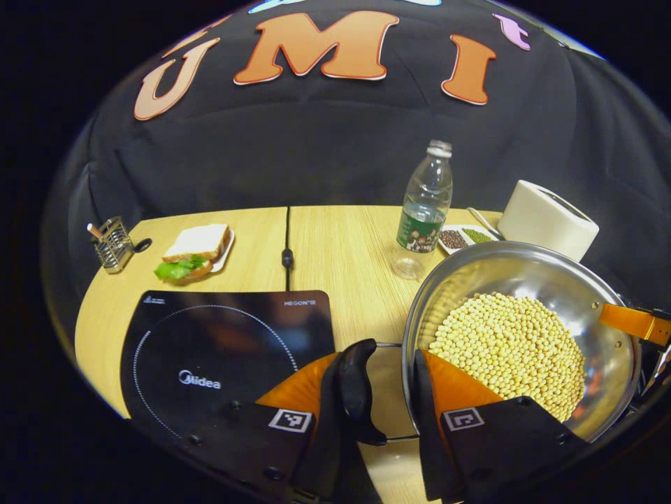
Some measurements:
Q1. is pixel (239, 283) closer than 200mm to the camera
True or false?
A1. false

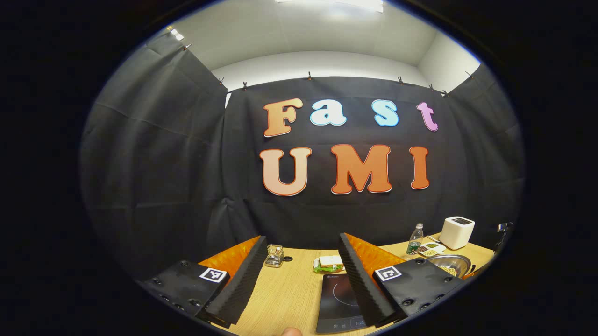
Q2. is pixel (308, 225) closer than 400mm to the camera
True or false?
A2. false

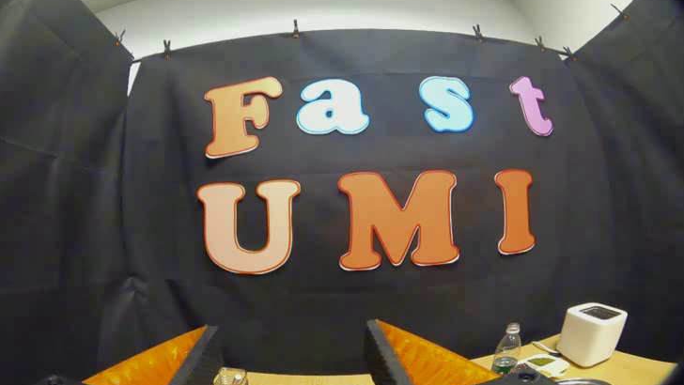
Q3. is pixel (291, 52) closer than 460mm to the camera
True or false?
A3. false

